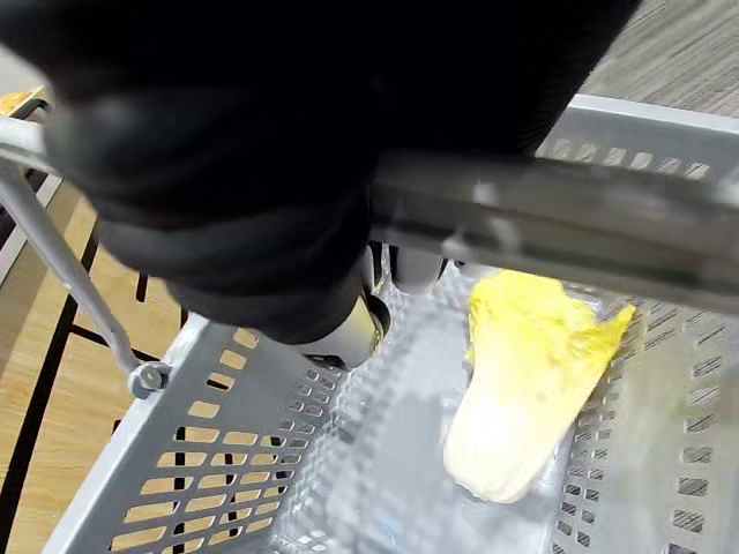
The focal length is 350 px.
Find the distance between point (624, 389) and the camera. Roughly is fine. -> 222 mm
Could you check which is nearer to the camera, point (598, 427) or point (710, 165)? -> point (710, 165)
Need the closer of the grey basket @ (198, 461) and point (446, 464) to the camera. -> the grey basket @ (198, 461)
